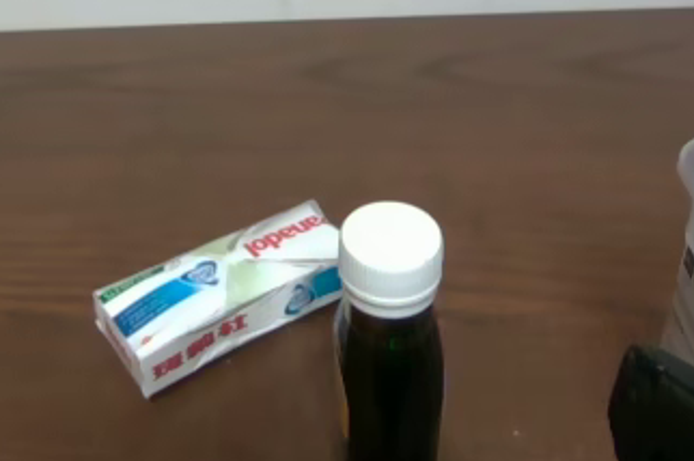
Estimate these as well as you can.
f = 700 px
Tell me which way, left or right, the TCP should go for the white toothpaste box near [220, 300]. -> left
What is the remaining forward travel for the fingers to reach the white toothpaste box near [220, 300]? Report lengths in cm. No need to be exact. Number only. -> 16
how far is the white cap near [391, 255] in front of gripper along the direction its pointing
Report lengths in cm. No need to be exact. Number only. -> 9
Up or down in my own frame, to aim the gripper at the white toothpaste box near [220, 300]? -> down
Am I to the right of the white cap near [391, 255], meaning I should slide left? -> no
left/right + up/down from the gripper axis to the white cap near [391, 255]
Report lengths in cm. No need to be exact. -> 4 right; 4 down
